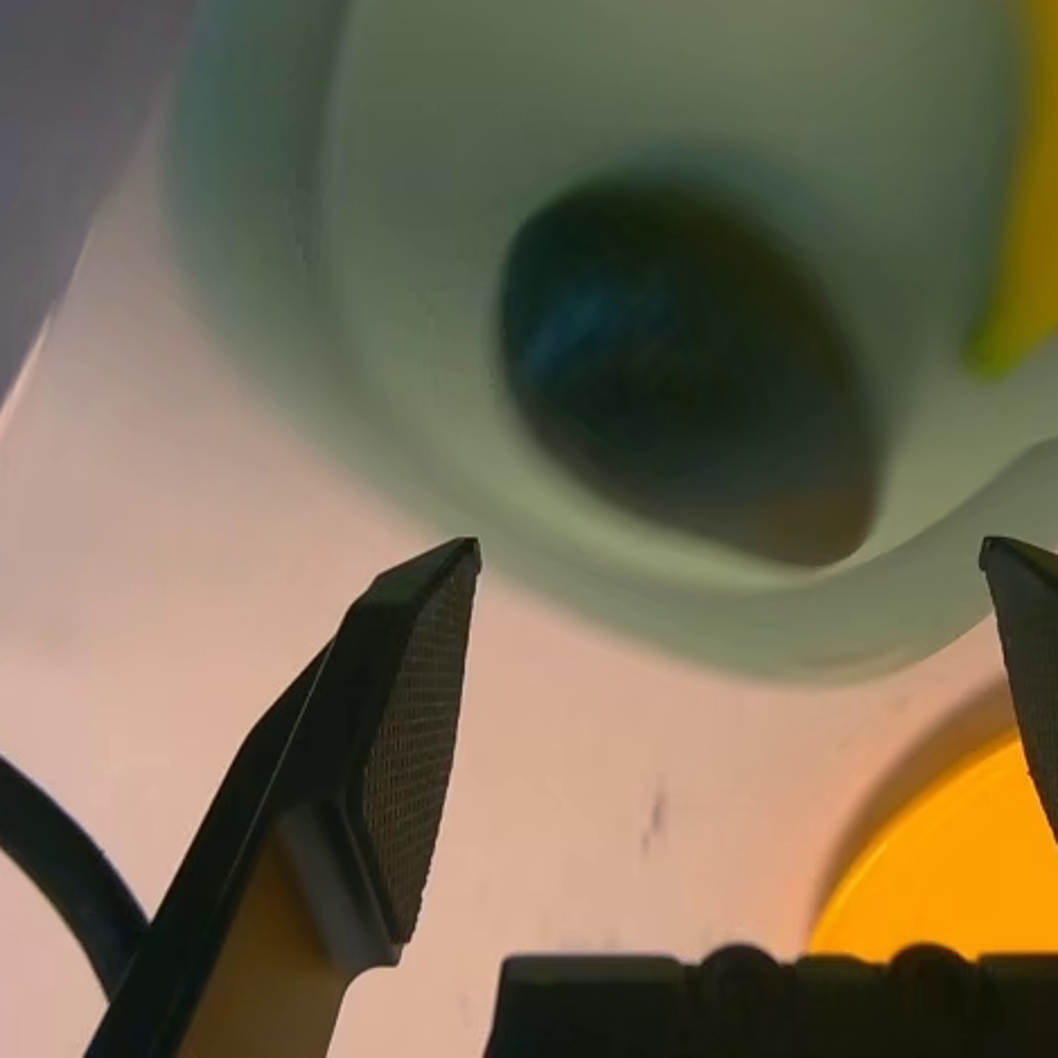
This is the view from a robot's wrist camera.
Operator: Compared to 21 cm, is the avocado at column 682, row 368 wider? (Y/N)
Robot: N.
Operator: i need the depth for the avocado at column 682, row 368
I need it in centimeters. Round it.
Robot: 21 cm.
